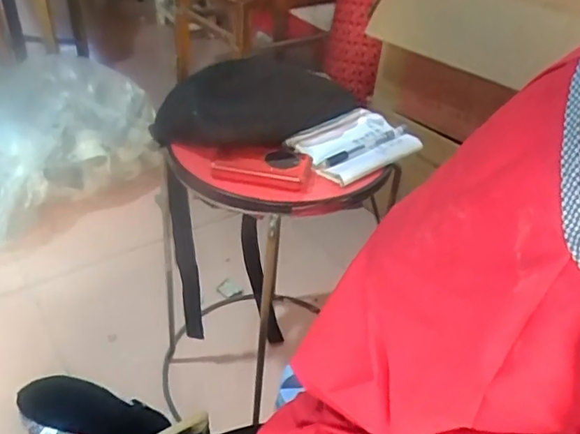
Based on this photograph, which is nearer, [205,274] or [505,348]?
[505,348]

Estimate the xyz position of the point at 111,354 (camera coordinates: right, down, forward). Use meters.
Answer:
(-0.406, 0.314, 1.235)

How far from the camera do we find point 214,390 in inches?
41.95

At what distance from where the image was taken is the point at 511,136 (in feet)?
0.975

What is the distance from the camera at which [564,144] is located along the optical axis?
0.260 metres

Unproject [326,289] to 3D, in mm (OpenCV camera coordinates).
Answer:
(89, 176, 1323)

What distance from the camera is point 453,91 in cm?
112.0

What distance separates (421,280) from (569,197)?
9.2cm

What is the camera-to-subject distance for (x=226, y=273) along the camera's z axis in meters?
1.212

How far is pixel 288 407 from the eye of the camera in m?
0.458

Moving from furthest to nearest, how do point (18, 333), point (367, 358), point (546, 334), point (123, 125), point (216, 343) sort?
point (123, 125)
point (18, 333)
point (216, 343)
point (367, 358)
point (546, 334)

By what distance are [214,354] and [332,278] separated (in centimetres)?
41.8

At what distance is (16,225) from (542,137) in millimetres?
1247

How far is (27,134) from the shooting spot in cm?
128.0

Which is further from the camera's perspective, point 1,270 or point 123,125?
point 123,125

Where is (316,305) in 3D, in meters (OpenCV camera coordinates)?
(0.056, 0.186, 1.134)

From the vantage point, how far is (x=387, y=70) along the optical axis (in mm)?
1167

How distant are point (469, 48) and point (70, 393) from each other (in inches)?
45.78

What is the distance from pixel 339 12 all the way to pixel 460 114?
1.687 ft

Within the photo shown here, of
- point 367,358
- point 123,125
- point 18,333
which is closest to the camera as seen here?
point 367,358

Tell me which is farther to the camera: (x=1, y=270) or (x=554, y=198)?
(x=1, y=270)

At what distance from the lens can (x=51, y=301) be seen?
1.182 meters

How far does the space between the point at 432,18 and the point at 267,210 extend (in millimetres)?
896
